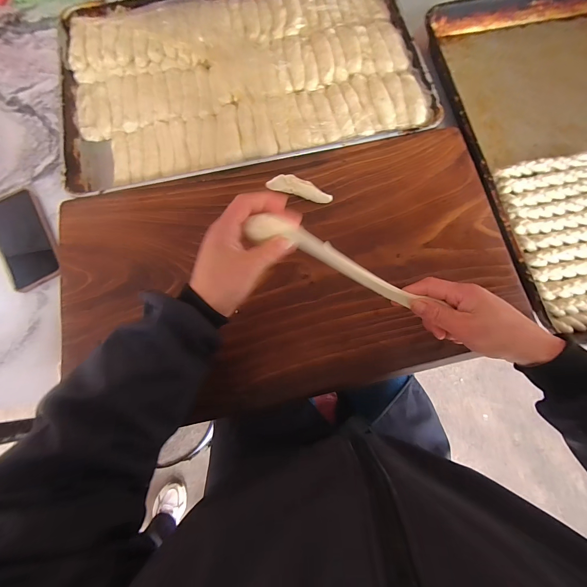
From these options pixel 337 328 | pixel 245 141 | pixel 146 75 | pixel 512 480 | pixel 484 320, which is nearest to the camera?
pixel 484 320

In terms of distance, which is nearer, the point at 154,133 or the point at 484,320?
the point at 484,320

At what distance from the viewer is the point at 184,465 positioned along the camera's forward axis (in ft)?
3.618

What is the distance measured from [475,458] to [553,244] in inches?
36.81

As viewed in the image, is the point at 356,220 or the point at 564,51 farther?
the point at 564,51

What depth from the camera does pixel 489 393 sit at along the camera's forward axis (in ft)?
3.735

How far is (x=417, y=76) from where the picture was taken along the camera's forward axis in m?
0.499

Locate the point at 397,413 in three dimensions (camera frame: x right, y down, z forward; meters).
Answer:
(0.187, 0.216, 0.536)

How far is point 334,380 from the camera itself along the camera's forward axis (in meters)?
0.382

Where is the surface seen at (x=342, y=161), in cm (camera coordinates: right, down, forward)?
(7.3, -19.7, 44.4)

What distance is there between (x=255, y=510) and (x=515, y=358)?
0.265m

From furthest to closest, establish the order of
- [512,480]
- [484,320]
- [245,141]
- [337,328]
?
[512,480] > [245,141] > [337,328] > [484,320]

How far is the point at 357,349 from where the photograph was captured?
0.380 meters

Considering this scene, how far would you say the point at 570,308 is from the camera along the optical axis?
1.352ft

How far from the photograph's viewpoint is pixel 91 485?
0.221 m

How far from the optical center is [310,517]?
0.186 meters

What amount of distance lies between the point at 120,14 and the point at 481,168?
0.690 m

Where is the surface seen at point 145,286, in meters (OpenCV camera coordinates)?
(-0.202, -0.009, 0.406)

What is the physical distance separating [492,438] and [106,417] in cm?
133.8

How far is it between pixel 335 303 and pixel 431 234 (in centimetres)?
16.6

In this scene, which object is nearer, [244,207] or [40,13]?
[244,207]

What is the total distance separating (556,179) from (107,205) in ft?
2.258

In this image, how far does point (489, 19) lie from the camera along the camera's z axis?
0.557m
